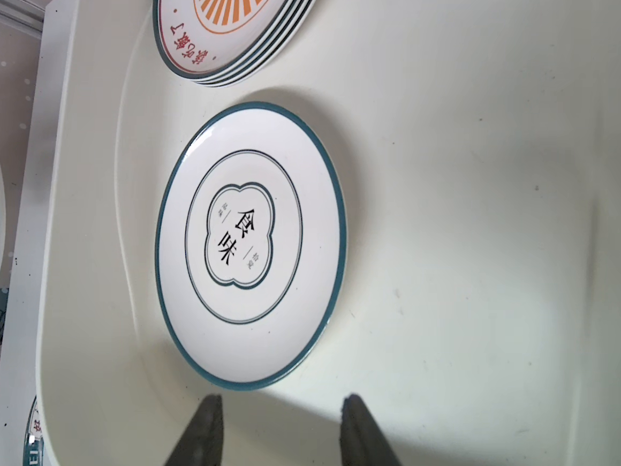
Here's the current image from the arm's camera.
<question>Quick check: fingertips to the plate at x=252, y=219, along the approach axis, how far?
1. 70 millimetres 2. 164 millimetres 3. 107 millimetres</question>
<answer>2</answer>
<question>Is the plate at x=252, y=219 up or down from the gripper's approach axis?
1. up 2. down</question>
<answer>2</answer>
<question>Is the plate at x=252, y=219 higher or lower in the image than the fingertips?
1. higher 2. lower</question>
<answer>1</answer>
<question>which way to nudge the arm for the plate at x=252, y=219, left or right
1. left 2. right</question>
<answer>1</answer>
